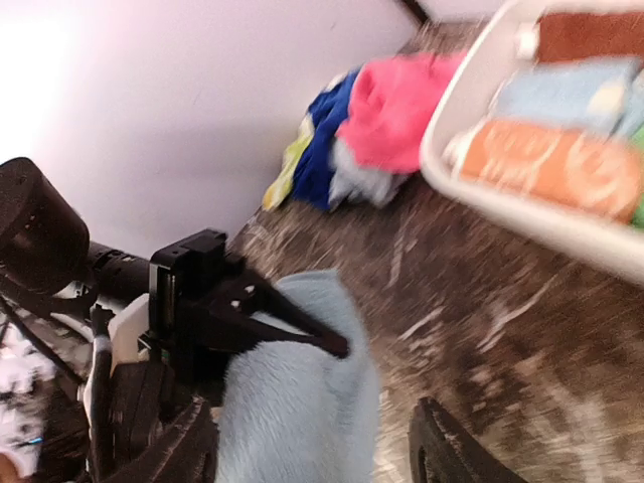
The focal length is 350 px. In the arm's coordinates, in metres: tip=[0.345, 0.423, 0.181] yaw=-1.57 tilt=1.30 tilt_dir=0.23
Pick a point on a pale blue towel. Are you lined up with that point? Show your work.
Pale blue towel: at (293, 413)
Spot straight below the gripper: (467, 453)
Error right in the image ≈ -0.027 m
Error up in the image ≈ 0.011 m
Image right, in the arm's axes = (cos(yaw), sin(yaw)) = (cos(-1.57), sin(-1.57)) = (0.001, -1.000)
Image up, in the arm's axes = (-sin(yaw), cos(yaw)) = (1.000, 0.001)
Move = error right × image right + error up × image up = -0.027 × (0.001, -1.000) + 0.011 × (1.000, 0.001) = (0.011, 0.027) m
Target = tip + move = (0.345, 0.423) + (0.011, 0.027) = (0.356, 0.450) m
Distance to move = √(0.011² + 0.027²) = 0.029 m
Lined up (within 0.02 m)? 0.029 ≥ 0.02, so no
